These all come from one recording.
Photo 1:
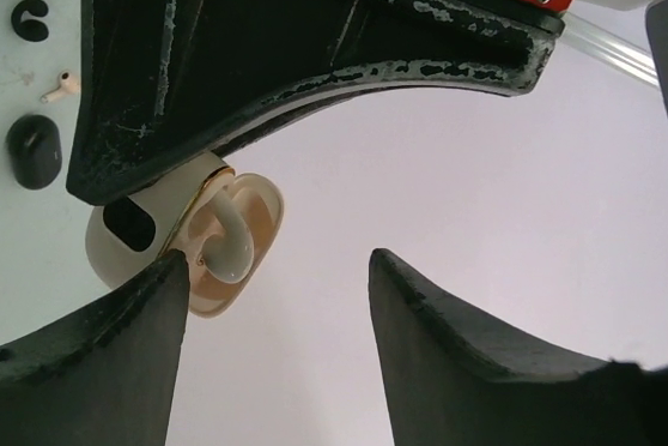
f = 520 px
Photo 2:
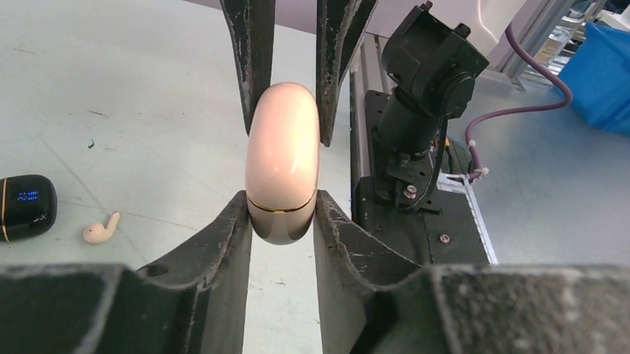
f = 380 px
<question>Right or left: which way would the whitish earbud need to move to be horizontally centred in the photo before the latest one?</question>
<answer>Right</answer>
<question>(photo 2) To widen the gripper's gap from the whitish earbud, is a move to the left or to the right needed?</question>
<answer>Right</answer>
